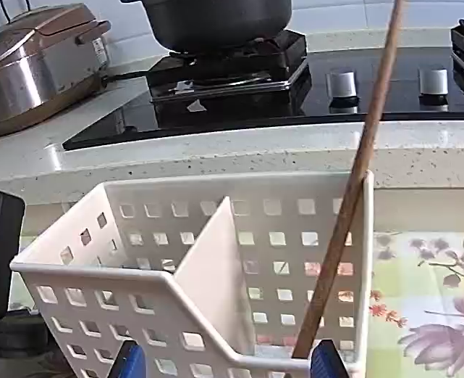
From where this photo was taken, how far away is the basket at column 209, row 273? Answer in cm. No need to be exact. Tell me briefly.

Roughly 20 cm.

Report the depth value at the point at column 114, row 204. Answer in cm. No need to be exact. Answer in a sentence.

The camera is 25 cm from the point at column 114, row 204.

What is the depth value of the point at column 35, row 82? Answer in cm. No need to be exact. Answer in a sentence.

Its depth is about 75 cm.

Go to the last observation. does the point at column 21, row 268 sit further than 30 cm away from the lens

No

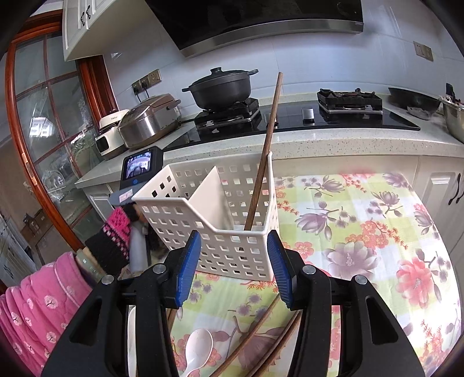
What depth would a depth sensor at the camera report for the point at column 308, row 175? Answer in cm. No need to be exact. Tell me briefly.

Looks like 39 cm.

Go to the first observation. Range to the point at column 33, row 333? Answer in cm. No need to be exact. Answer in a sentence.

Its depth is about 23 cm.

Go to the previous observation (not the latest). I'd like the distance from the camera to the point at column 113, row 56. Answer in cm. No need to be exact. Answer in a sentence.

I'd say 106 cm.

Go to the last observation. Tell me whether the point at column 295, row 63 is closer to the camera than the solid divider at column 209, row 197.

No

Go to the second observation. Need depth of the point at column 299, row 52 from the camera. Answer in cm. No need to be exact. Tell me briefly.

63 cm, roughly.

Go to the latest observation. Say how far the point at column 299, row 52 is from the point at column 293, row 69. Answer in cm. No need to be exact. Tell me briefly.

Straight line: 10 cm.

